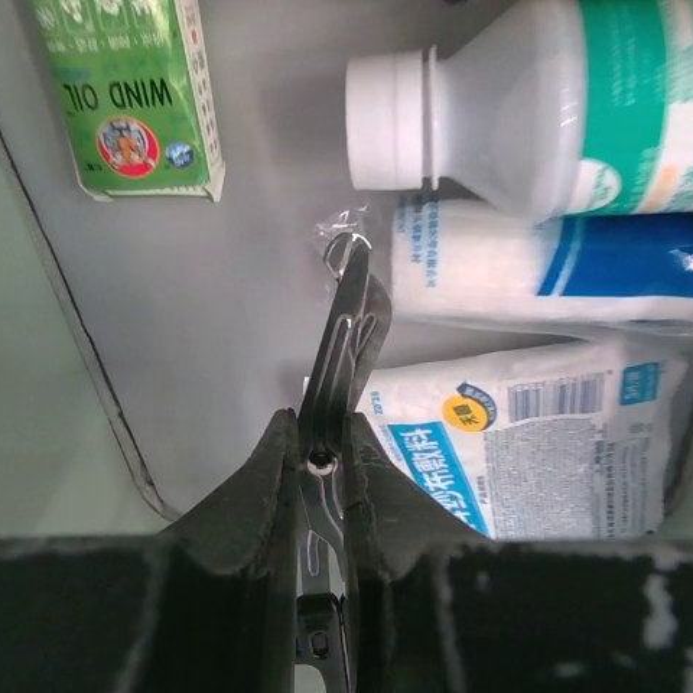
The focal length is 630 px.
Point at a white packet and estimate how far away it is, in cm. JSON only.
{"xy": [523, 432], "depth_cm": 19.9}
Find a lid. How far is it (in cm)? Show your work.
Location: (383, 75)
Edge pixels: (384, 56), (386, 188)
Size in the image = √((386 - 384)² + (188 - 56)²) = 132 px
Actual size ≈ 2.7 cm
Distance = focal length · actual size / size in the image = 630 · 2.7 / 132 = 12.9 cm
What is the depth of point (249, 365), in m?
0.211
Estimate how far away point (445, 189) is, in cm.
15.3
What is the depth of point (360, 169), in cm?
13.5
